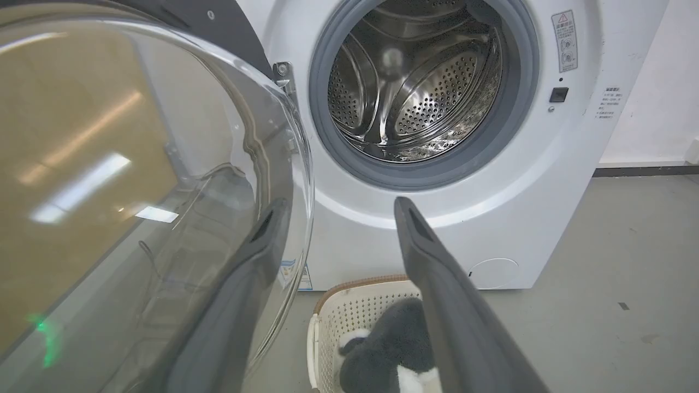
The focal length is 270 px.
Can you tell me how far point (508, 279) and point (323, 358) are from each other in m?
0.45

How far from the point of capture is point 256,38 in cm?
29.4

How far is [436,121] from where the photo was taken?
2.427ft

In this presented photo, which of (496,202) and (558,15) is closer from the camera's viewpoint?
(558,15)

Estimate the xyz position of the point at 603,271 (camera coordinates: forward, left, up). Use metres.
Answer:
(0.680, -0.681, -0.217)

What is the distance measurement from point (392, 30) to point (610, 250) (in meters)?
0.87

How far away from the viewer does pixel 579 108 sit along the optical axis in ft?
1.28

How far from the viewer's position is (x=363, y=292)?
545 mm

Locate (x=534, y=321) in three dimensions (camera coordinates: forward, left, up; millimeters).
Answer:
(592, -425, -300)

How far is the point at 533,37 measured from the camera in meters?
0.35

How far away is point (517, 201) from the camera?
48.3cm

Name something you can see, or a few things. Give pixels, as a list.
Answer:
- door (136, 163)

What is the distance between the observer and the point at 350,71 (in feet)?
2.38

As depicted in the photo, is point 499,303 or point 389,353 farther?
point 499,303

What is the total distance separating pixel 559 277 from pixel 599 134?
1.485 ft

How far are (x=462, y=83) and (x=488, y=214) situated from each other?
35.7cm

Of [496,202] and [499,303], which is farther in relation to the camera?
[499,303]

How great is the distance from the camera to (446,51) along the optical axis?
25.75 inches
